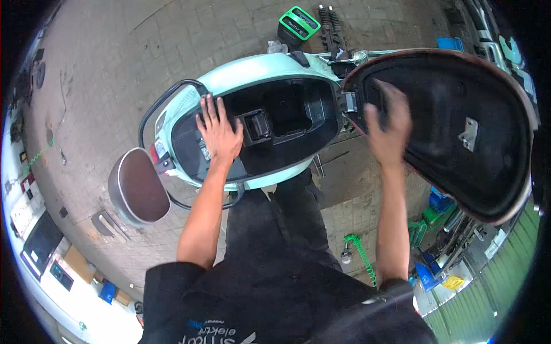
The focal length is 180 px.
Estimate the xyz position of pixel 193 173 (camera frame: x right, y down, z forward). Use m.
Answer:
(-0.258, 0.010, 0.525)

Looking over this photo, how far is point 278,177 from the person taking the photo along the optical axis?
0.631 metres

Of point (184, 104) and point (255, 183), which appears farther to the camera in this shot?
point (255, 183)

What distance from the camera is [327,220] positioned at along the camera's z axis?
1.689 meters

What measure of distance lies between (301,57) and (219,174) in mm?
632

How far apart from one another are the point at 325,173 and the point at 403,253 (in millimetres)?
1137

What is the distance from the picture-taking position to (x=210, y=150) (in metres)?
0.470

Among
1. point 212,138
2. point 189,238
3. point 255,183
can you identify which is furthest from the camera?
point 255,183

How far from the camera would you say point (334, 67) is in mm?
694

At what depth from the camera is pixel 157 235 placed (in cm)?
171.4

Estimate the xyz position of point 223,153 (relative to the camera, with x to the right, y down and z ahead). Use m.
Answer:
(-0.134, -0.044, 0.455)

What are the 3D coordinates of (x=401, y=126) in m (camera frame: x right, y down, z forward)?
(0.221, -0.076, 0.245)

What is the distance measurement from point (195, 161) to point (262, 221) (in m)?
0.275

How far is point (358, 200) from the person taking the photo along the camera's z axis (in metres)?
1.568

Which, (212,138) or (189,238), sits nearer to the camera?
(189,238)

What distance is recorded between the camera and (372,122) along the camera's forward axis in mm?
271

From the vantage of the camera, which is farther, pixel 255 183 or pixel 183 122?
pixel 255 183

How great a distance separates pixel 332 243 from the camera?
1.887m

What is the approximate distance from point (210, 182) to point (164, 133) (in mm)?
301

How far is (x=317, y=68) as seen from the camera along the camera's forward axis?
70.9 centimetres

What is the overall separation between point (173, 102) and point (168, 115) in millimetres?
45

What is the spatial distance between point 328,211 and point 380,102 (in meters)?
1.499

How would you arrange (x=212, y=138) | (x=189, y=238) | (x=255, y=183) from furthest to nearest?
(x=255, y=183) → (x=212, y=138) → (x=189, y=238)
